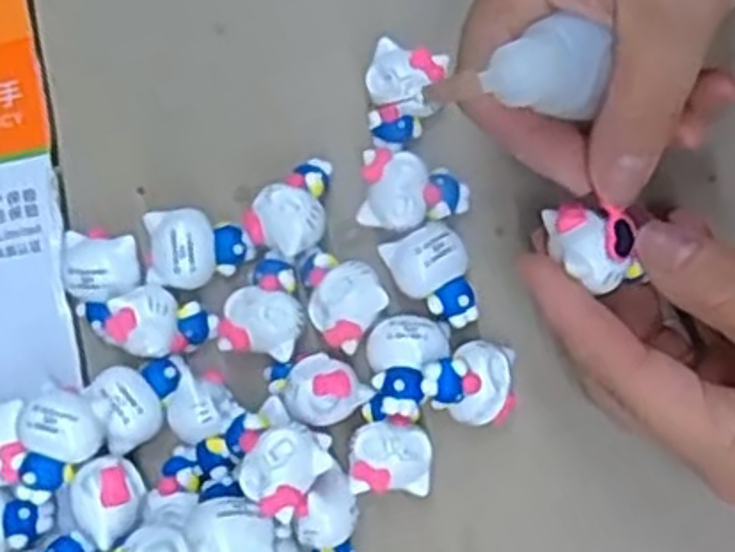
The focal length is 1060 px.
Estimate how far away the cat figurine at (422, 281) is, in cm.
33.9
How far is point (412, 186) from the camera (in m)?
0.336
